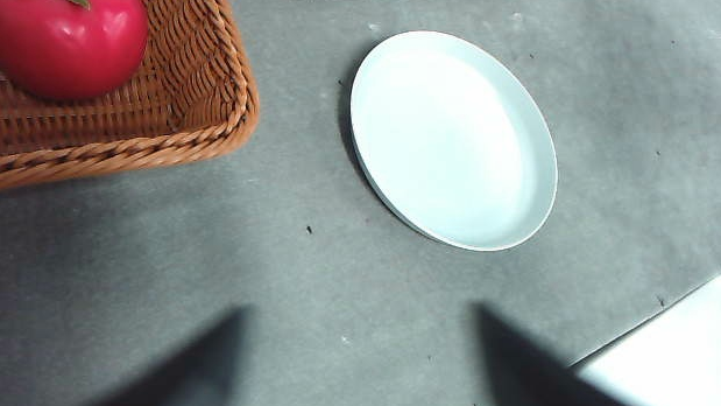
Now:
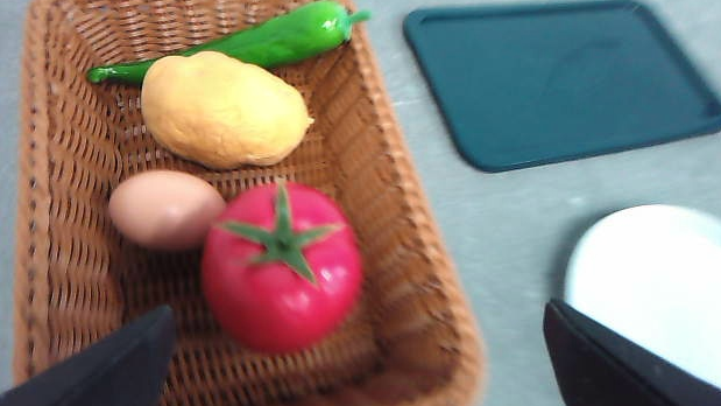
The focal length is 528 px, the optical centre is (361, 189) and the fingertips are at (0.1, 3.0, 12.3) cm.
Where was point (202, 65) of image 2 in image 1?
out of view
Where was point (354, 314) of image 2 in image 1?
[150, 88]
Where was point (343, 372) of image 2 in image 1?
[135, 134]
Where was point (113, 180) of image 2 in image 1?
out of view
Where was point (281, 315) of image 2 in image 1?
[56, 39]
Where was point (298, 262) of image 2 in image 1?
out of view
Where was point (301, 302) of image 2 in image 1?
[77, 31]
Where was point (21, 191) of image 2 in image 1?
out of view
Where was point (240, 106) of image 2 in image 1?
out of view
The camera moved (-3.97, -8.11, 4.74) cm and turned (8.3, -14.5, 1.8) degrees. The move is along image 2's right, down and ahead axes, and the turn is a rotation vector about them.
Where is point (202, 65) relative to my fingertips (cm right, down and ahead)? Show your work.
In image 1: out of view, so can't triangulate
Estimated depth ≈ 29.6 cm
Right of the camera = (x − centre x) × depth ÷ focal length = (202 − 361) × 29.6 ÷ 528 = -8.9 cm
Down from the camera = (y − centre y) × depth ÷ focal length = (65 − 189) × 29.6 ÷ 528 = -7.0 cm
Offset = (right, down, depth) − fingertips = (-8.9, -7.0, 29.6) − (0.1, 3.0, 12.3) = (-9.0, -10.0, 17.3) cm
Would closing now pinch that exact spot? no
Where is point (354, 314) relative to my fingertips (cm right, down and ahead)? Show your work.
In image 1: (150, 88)
Lens distortion: small
With the camera's turn undone = (150, 88) rotated by (-8.3, 14.5, -1.8) degrees = (294, 174)
Shift in y = 174 − 314 = -140 px
Pixels from centre = 174 − 189 = -15 px
Depth = (focal length × move down − pixels from centre × move ahead) ÷ shift = (528 × (-8.11) − (-15) × 4.74) ÷ (-140) = (-4282.08 − (-71.1)) ÷ (-140) = -4210.98 ÷ (-140) = 30.1 cm
Right of the camera = (x − centre x) × depth ÷ focal length = (354 − 361) × 30.1 ÷ 528 = -0.4 cm
Down from the camera = (y − centre y) × depth ÷ focal length = (314 − 189) × 30.1 ÷ 528 = 7.1 cm
Offset = (right, down, depth) − fingertips = (-0.4, 7.1, 30.1) − (0.1, 3.0, 12.3) = (-0.5, 4.1, 17.8) cm
Would closing now pinch that exact spot? no
